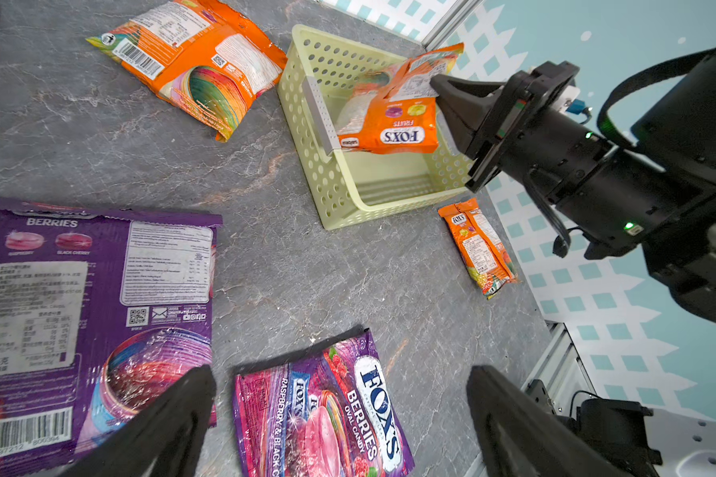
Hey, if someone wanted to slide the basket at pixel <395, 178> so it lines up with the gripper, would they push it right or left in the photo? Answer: left
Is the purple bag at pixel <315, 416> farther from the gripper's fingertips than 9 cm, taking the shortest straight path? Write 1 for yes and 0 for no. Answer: 1
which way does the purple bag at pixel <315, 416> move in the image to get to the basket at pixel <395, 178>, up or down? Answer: up
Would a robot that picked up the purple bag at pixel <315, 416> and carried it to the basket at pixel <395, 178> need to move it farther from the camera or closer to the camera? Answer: farther
